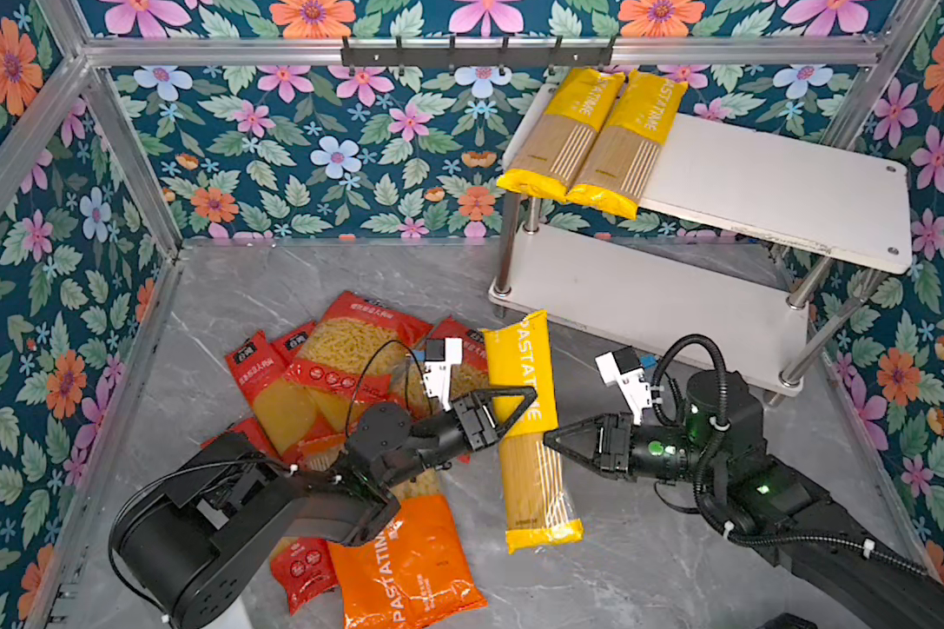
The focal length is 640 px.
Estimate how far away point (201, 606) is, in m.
0.473
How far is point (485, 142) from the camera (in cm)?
109.8
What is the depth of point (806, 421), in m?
0.993
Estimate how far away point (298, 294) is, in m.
1.161
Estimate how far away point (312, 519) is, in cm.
59.6
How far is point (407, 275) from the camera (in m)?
1.193
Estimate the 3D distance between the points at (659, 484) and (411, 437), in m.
0.271
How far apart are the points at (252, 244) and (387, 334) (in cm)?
39.8
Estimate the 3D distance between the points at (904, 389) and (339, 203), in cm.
97.8
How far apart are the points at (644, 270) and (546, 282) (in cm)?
18.5
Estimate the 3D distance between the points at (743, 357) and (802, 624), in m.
0.419
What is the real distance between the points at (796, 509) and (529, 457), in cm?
27.3
